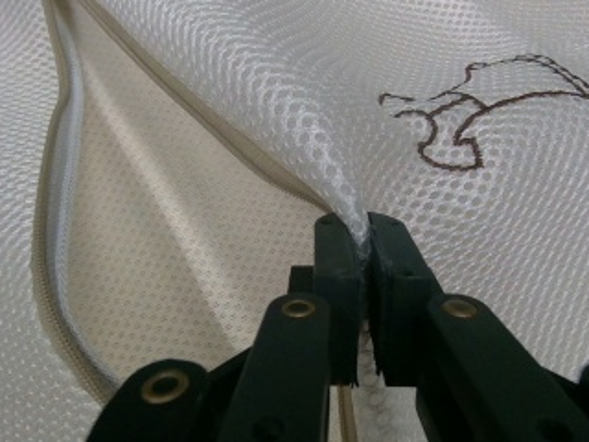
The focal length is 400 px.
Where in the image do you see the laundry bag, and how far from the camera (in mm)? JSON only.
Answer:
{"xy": [505, 242], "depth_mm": 159}

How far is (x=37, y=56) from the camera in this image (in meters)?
0.187

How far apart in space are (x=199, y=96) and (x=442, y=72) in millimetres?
129

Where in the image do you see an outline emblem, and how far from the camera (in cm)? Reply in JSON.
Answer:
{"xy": [486, 111], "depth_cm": 18.7}

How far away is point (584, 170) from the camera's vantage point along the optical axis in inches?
6.85

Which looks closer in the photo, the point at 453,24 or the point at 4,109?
the point at 4,109

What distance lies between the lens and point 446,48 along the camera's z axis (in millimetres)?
214

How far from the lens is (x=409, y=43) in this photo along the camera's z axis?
0.217 meters

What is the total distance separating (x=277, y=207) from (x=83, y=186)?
0.081m

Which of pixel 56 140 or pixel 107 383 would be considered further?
pixel 56 140

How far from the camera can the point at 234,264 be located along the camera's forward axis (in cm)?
15.2

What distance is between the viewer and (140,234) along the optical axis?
161 millimetres

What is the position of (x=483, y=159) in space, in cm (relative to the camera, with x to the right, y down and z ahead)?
(8.5, -2.8, 17.5)

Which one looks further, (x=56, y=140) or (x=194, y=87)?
(x=56, y=140)

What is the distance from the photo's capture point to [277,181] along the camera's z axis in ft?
0.528

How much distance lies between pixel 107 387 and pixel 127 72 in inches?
5.19

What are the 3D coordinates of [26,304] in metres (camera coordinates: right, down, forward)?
(-0.086, 0.027, 0.134)

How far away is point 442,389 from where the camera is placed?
0.065m

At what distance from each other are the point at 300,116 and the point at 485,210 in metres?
0.096
